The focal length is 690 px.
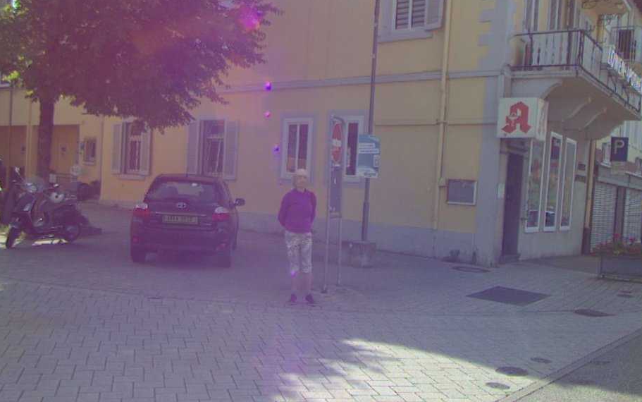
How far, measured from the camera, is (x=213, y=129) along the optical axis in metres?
20.7

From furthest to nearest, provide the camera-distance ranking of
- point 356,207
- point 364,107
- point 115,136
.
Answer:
point 115,136, point 356,207, point 364,107

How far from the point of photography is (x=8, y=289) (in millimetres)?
8545

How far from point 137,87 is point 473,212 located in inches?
301

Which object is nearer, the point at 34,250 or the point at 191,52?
the point at 34,250

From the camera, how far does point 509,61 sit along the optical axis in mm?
15571

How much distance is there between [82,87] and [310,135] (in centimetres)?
650

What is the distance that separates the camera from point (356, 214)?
1733 centimetres

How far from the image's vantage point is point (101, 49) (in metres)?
13.9

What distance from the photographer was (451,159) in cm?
1567

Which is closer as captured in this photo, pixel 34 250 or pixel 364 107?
pixel 34 250

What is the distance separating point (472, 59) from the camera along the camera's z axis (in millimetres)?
15349

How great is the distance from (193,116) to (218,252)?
9.78 meters

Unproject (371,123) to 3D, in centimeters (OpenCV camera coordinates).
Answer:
(121, -181, 1696)

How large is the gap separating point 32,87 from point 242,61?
7.45 metres

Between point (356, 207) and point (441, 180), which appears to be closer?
point (441, 180)

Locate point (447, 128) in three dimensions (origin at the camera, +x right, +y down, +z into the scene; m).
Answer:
(2.83, -1.57, 15.72)

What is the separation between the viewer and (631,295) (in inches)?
467

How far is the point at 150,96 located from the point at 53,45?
213 cm

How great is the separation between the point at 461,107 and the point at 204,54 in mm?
5737

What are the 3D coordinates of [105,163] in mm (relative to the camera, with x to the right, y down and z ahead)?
(-7473, -1240, 23686)

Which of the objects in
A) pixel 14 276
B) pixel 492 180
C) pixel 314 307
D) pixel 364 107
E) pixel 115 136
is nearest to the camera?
pixel 314 307

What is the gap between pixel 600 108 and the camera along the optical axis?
2062cm
